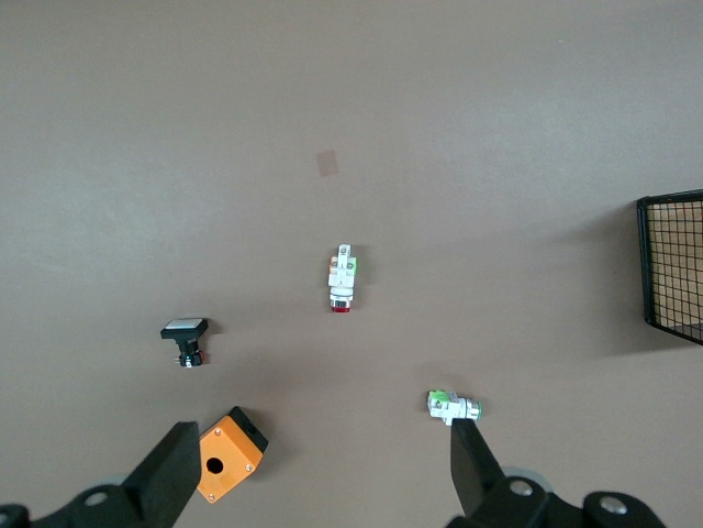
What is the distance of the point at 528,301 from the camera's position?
1.748ft

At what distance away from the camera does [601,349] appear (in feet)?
1.75

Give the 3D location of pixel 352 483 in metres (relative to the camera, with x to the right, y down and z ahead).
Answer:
(-0.004, 0.292, 0.577)

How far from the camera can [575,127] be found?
50.5 cm

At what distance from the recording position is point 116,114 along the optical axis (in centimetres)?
53.9

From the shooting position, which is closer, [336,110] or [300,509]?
[336,110]

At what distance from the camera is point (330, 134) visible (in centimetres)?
52.5

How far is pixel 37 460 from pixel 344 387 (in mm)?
458

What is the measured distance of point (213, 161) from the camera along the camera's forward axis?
538 mm

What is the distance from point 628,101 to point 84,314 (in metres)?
0.74

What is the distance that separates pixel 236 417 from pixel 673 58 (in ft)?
2.25

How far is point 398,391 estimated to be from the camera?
55.7 centimetres

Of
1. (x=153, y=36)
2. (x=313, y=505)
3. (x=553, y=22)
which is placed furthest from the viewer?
(x=313, y=505)

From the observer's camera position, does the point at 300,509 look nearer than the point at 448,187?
No

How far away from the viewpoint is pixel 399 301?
544 mm

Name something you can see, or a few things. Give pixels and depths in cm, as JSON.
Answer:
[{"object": "orange box", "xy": [229, 454], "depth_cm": 51.2}, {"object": "black switch", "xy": [185, 333], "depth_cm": 53.4}]

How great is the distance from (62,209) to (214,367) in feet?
0.96

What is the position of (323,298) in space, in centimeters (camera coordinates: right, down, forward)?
(-4.1, 3.8, 55.0)
